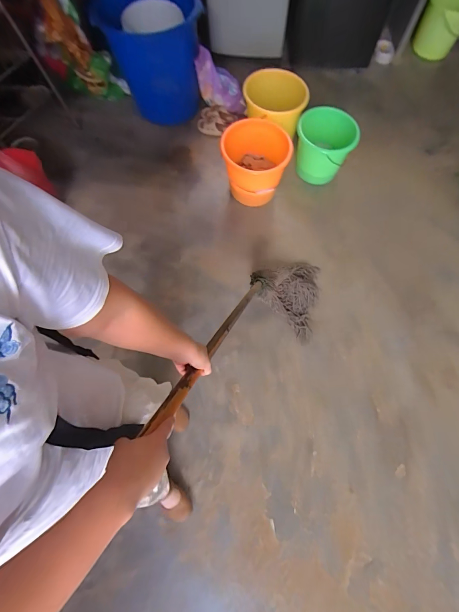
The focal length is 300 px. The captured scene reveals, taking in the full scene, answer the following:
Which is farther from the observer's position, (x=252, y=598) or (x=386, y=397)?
(x=386, y=397)

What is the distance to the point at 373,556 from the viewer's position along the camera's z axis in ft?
3.693

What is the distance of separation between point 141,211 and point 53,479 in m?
1.475

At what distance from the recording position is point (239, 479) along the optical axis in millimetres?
1239

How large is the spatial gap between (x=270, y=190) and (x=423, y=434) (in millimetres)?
1280

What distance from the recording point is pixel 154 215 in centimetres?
163.3

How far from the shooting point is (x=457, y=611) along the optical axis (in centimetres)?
108.0

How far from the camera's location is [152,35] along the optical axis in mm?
1286

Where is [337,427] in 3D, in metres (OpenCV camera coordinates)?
(0.467, 0.509, 1.286)

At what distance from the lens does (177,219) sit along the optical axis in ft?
5.226

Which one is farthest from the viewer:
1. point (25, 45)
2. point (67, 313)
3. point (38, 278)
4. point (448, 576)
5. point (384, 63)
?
point (384, 63)

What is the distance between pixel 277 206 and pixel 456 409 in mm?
1267

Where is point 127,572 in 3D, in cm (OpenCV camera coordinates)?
(-34.5, 92.3, 115.6)

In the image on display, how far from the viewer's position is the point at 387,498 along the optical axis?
1.172 metres

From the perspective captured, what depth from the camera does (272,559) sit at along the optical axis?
3.759 ft

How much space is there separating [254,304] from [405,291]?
774 millimetres

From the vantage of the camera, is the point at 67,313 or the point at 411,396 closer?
the point at 67,313

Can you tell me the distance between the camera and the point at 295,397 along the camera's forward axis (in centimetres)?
132.9

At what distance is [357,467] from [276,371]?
1.611 ft

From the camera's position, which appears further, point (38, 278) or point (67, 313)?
point (67, 313)

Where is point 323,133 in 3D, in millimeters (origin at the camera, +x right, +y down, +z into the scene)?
(458, -844, 1385)

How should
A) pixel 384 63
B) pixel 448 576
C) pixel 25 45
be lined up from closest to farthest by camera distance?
pixel 448 576
pixel 25 45
pixel 384 63

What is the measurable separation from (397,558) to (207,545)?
2.288ft
